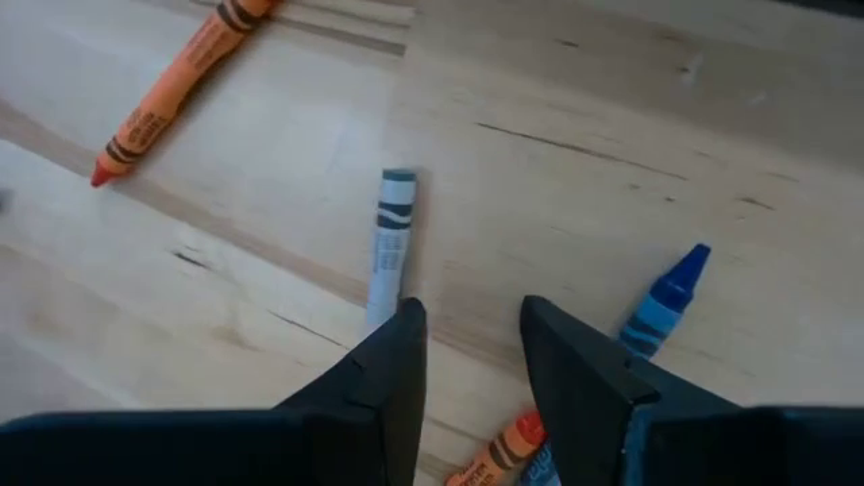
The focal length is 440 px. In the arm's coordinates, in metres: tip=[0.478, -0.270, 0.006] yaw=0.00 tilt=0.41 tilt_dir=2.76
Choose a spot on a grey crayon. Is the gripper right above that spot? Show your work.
Grey crayon: pixel (392, 242)
Spot straight below the gripper: (485, 313)
Error right in the picture ≈ -0.024 m
Error up in the picture ≈ 0.017 m
Picture right, in the arm's axes = (cos(yaw), sin(yaw)) = (cos(0.00), sin(0.00)) = (1.000, 0.000)
Picture up, in the arm's axes = (-sin(yaw), cos(yaw)) = (0.000, 1.000)
Move = error right × picture right + error up × picture up = -0.024 × (1.000, 0.000) + 0.017 × (0.000, 1.000) = (-0.024, 0.017) m
Goal = tip + move = (0.478, -0.270) + (-0.024, 0.017) = (0.454, -0.253) m
Length of the move = √((-0.024)² + 0.017²) = 0.029 m
Lined up (within 0.02 m)? 0.029 ≥ 0.02, so no
